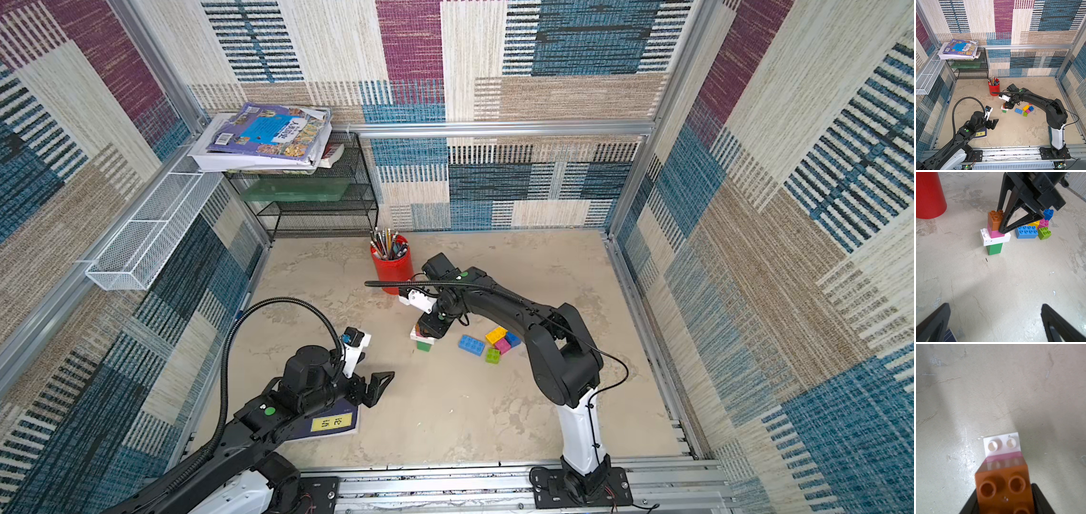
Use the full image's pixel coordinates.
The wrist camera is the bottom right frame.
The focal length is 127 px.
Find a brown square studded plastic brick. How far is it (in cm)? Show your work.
Position in the image: (1004, 500)
Edge pixels: (977, 497), (1031, 489)
Apparent size = √((1031 - 977)² + (497 - 489)²) = 55 px
Actual size ≈ 3.3 cm
Distance from the camera = focal length × actual size / apparent size = 127 × 3.3 / 55 = 7.6 cm
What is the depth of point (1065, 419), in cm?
16.4
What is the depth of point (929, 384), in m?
0.190
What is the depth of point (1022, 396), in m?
0.172
